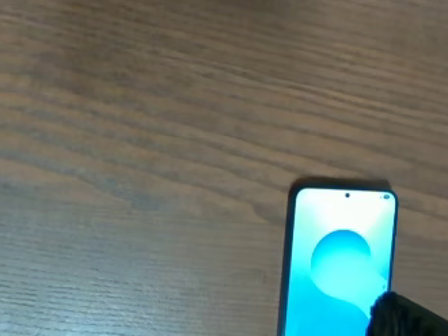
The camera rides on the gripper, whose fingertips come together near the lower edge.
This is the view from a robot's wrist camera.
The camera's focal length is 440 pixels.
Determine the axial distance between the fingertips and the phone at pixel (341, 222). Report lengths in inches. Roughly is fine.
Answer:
7 in.
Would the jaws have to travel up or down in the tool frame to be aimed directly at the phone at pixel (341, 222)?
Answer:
Down.
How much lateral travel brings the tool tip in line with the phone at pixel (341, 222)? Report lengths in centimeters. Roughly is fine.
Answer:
Right: 12 cm.
